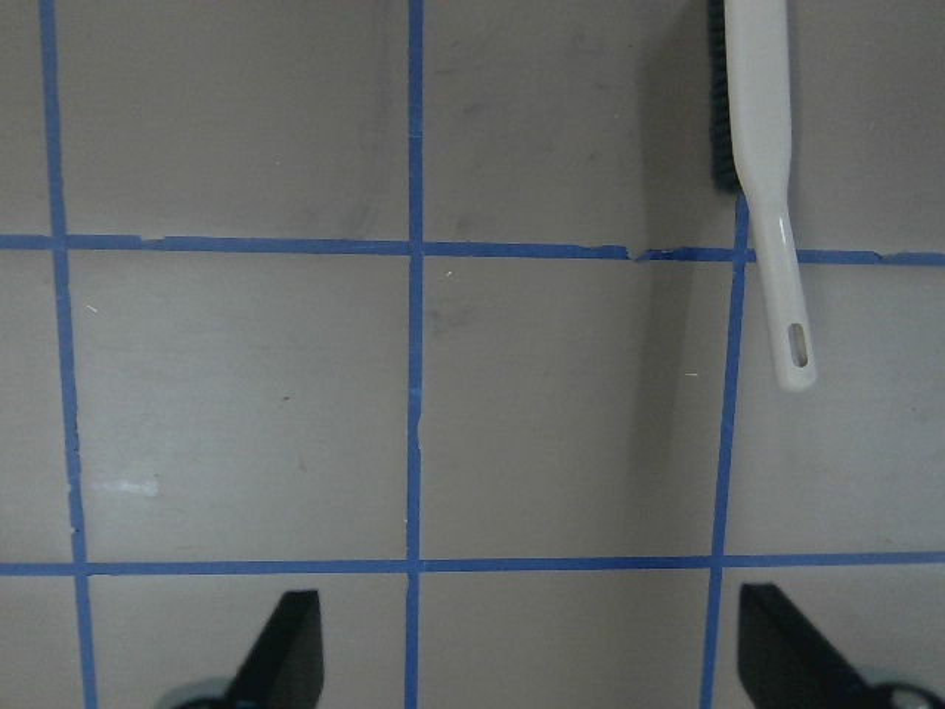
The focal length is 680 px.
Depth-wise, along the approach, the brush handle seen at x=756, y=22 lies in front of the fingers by 29.0 centimetres.
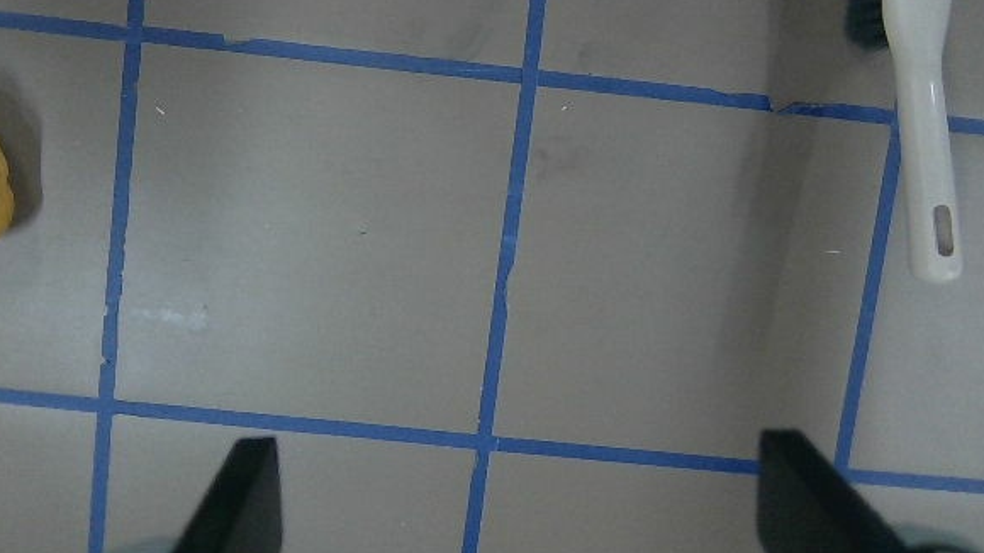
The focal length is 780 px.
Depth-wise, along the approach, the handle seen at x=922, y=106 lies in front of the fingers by 28.5 centimetres.
